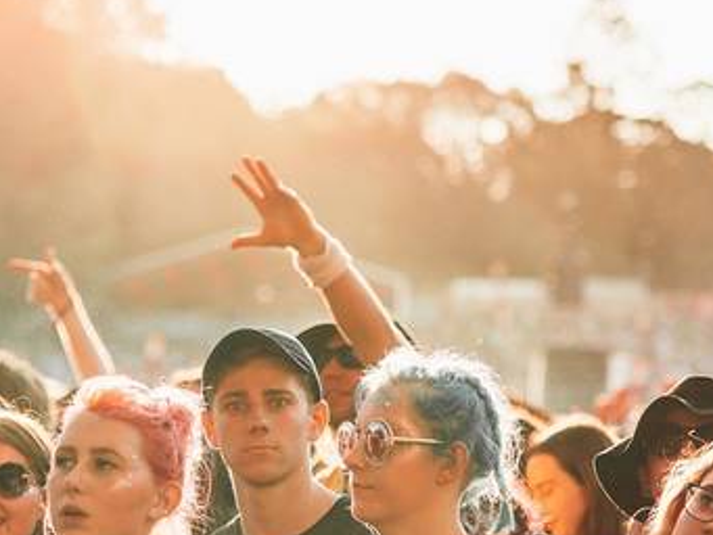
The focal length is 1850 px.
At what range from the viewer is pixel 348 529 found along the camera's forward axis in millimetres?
4732

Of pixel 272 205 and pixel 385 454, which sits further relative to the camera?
pixel 272 205

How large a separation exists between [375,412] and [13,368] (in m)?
3.16

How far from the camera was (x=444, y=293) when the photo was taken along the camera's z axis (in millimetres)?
77786

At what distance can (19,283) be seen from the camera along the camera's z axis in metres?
61.8

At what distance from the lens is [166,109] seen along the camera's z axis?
255ft

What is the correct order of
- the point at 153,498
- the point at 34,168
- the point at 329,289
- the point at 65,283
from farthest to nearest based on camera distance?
1. the point at 34,168
2. the point at 65,283
3. the point at 329,289
4. the point at 153,498

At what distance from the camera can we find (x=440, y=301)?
237 ft

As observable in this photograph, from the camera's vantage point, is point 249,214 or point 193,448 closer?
point 193,448

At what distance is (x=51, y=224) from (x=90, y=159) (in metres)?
5.14

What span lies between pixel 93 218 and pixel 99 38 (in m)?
13.1

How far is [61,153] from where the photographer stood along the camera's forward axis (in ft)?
226

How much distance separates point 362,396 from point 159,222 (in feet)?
225

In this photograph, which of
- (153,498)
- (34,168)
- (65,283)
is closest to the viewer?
(153,498)

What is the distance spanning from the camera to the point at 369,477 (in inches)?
154

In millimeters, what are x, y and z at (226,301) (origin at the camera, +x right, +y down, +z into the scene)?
(-4614, 1228, 65768)

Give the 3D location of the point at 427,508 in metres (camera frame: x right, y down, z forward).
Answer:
(0.15, 0.50, 3.87)

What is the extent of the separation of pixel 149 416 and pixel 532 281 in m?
76.1

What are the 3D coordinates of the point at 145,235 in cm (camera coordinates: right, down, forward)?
(-821, -126, 7175)

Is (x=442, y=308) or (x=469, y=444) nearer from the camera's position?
(x=469, y=444)

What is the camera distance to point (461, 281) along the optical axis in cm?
7909

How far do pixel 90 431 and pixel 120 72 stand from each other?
7345 centimetres

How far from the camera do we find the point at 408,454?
3932mm
